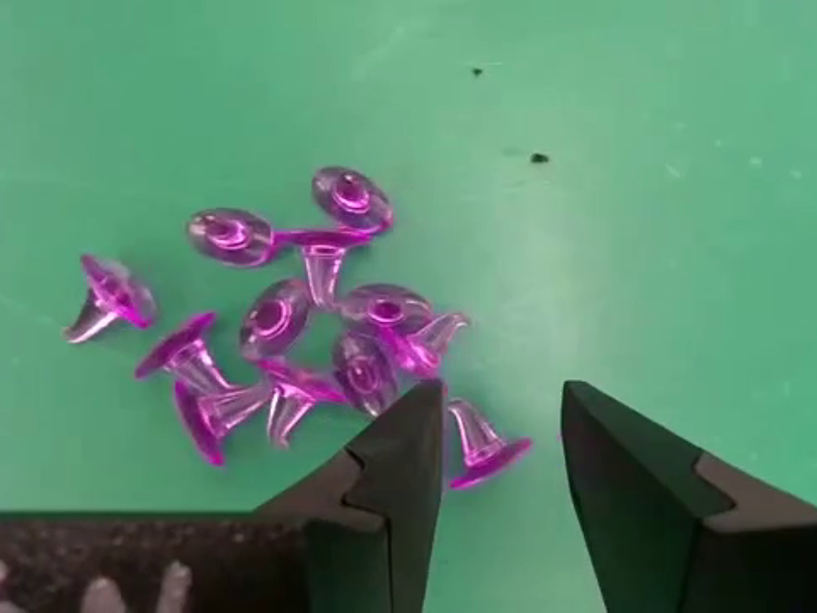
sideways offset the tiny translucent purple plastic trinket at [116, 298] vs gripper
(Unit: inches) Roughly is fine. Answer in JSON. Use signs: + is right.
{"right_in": -4}
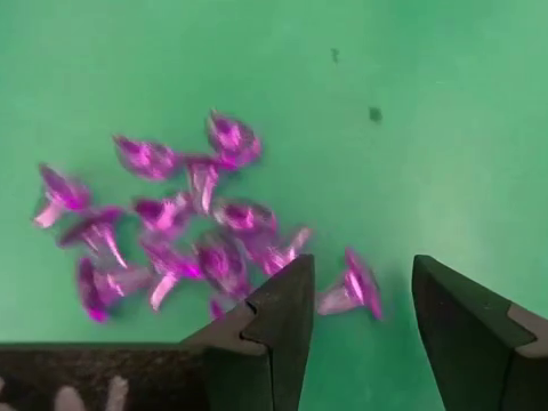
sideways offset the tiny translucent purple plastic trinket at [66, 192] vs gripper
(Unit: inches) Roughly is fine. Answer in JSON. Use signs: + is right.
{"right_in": -4}
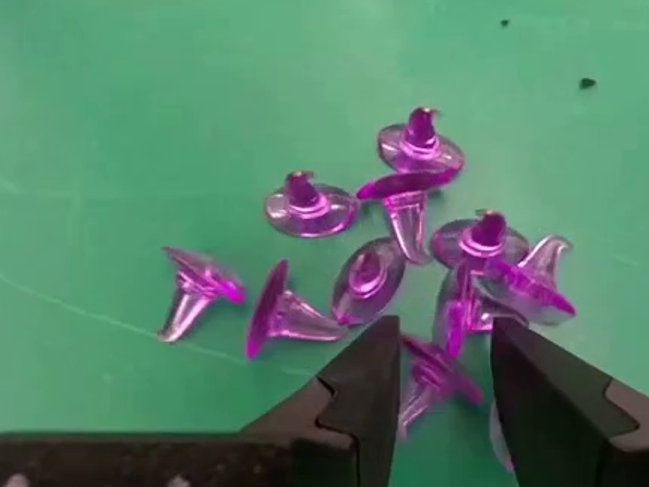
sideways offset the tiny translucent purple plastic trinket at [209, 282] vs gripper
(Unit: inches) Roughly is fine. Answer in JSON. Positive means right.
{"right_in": -2}
